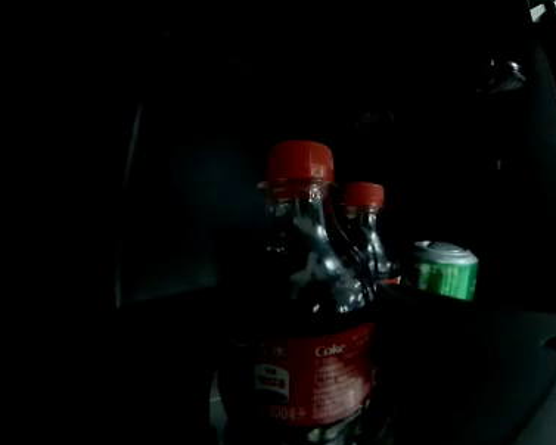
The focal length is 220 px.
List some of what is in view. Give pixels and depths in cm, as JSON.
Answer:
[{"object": "cola bottle", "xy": [303, 363], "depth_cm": 9.3}, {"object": "green can", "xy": [446, 273], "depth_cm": 14.4}]

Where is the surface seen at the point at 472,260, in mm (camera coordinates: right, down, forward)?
(152, 36, 143)

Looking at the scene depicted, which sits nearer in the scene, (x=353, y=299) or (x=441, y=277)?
(x=353, y=299)

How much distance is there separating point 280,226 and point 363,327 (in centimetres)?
6.2

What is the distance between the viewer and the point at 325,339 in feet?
0.302

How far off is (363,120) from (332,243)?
218 millimetres

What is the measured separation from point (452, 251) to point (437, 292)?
0.035m

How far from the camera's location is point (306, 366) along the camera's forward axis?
9.3cm

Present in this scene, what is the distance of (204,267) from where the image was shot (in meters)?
0.255

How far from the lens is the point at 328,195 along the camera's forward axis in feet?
0.349

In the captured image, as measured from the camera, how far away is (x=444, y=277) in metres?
0.145

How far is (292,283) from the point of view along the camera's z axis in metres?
0.098

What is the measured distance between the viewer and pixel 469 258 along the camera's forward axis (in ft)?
0.468

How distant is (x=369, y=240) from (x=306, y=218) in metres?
0.067

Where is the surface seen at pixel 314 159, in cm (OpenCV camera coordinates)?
(1.7, -2.9, 9.8)

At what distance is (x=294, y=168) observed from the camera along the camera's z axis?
0.098 m

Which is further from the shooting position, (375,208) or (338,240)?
(375,208)
